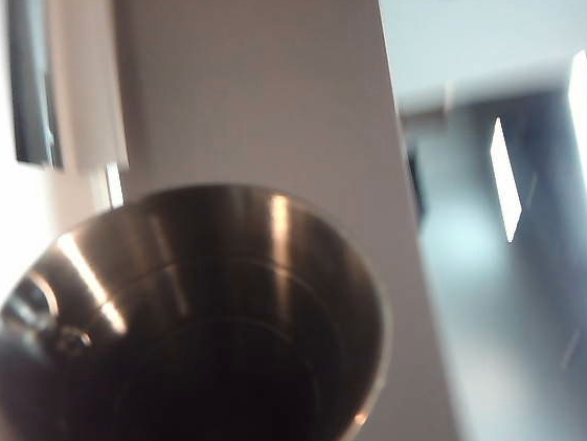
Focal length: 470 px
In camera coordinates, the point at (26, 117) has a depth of seventeen inches.
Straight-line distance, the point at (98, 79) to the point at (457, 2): sixty-six inches.
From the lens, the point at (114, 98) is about twenty inches away.
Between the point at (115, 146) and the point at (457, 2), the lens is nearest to the point at (115, 146).
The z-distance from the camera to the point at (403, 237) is nineteen inches.
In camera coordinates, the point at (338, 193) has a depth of nineteen inches.
